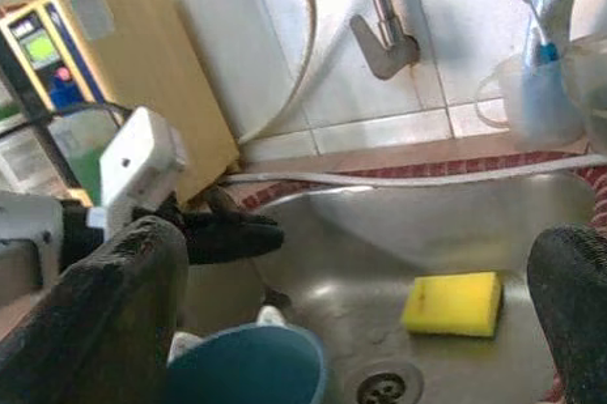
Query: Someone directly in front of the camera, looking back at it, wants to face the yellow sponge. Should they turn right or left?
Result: left
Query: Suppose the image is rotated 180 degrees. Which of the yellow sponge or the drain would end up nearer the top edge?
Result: the drain
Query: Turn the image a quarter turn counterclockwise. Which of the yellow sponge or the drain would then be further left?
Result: the yellow sponge
